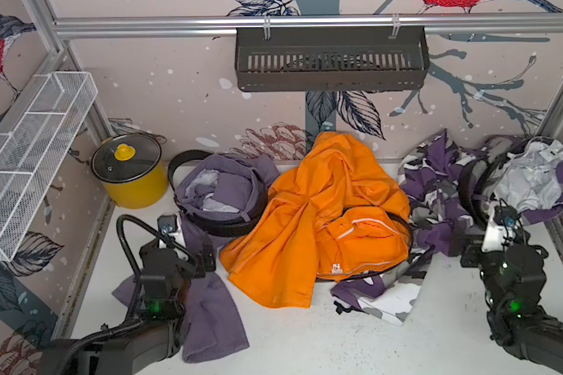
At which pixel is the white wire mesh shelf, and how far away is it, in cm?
(15, 170), 79.1 cm
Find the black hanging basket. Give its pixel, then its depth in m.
(284, 59), 1.082 m
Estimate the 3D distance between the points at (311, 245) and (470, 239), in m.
0.34
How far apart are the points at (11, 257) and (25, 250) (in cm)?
25.0
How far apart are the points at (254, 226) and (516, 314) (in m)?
0.57
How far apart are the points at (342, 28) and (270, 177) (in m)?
0.40
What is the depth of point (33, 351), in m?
0.90
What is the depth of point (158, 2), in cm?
93.7
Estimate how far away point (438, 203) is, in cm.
103.6
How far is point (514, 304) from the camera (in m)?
0.69
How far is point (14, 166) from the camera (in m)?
0.79
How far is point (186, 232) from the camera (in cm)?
103.5
